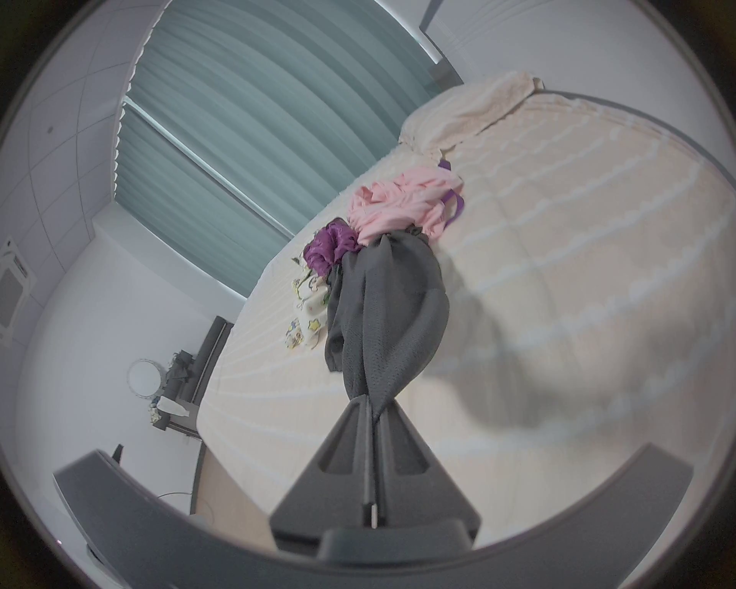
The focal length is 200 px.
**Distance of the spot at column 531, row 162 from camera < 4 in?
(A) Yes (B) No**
B

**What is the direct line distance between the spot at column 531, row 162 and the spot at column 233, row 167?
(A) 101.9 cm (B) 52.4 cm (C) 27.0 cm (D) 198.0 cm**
D

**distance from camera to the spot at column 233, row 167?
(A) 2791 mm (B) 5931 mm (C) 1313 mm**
C

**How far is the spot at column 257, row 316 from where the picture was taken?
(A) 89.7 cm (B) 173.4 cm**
A

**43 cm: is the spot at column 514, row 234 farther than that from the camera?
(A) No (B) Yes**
A

